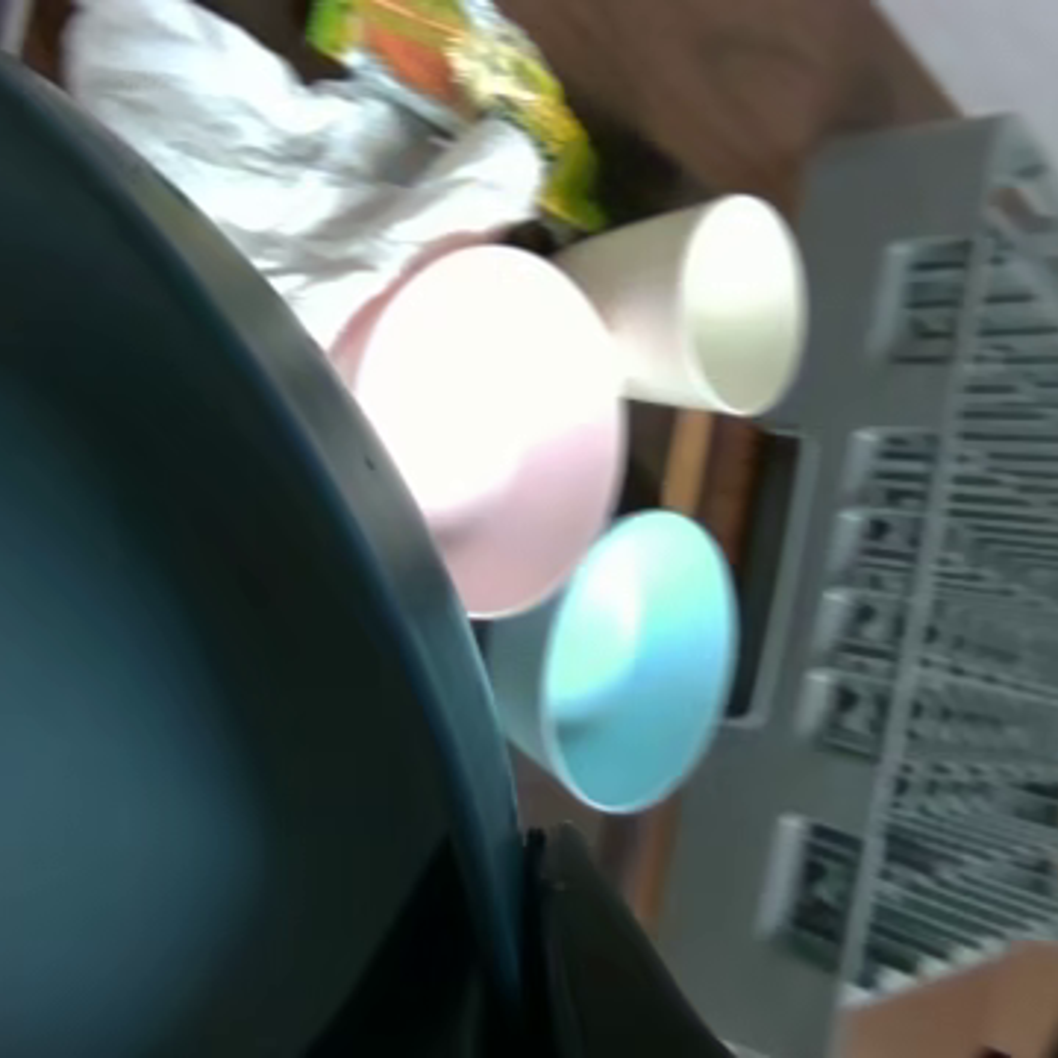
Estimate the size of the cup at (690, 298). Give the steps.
Real size ≈ 7.3 cm
Edge pixels: (664, 214), (727, 413)
Size in pixels = √((727 - 664)² + (413 - 214)²) = 209 px
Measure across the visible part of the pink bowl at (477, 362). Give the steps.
Real size ≈ 11.6 cm
Edge pixels: (428, 264), (582, 555)
Size in pixels = √((582 - 428)² + (555 - 264)²) = 329 px
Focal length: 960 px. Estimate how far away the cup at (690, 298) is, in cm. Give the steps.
Distance = focal length × real size / size in pixels = 960 × 7.3 / 209 = 33.5 cm
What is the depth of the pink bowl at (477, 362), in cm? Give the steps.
Distance = focal length × real size / size in pixels = 960 × 11.6 / 329 = 33.8 cm
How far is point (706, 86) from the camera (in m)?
0.450
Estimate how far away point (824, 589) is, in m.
0.462
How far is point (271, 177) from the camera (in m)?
0.279
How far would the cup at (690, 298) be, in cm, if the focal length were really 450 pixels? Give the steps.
Distance = focal length × real size / size in pixels = 450 × 7.3 / 209 = 15.7 cm
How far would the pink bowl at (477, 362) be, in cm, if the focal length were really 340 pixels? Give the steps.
Distance = focal length × real size / size in pixels = 340 × 11.6 / 329 = 12.0 cm
